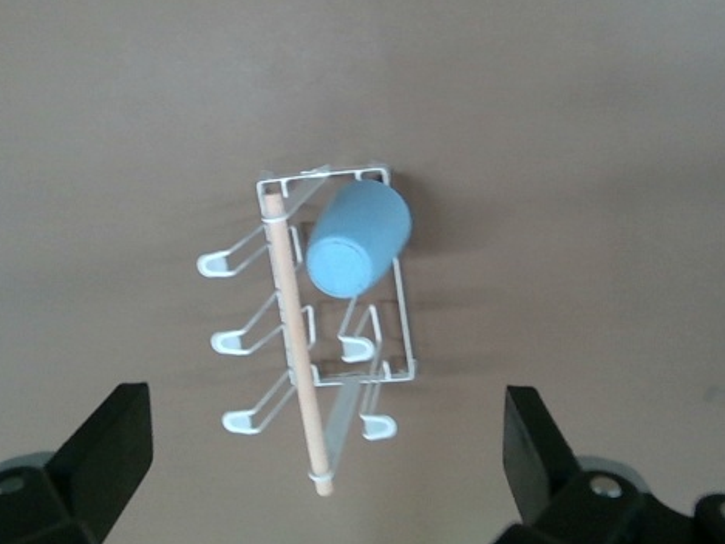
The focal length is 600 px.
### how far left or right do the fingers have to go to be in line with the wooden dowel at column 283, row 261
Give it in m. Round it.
left 0.05

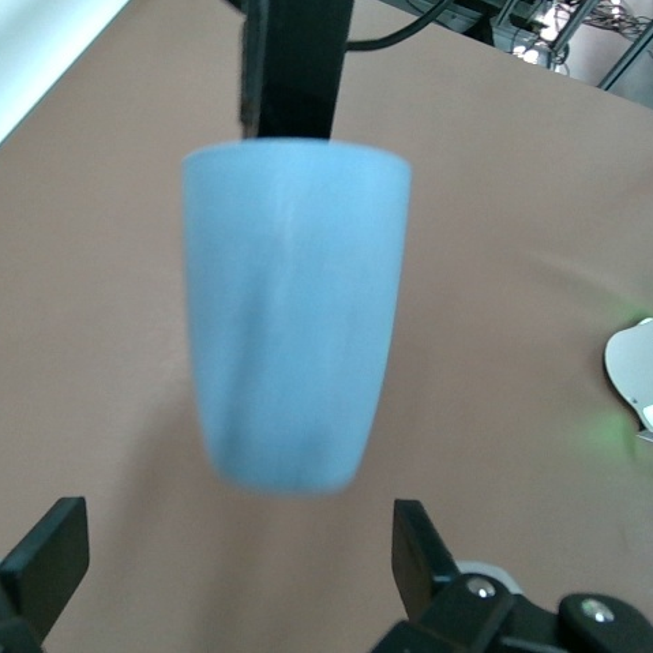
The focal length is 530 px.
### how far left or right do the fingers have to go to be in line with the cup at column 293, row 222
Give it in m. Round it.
right 0.02

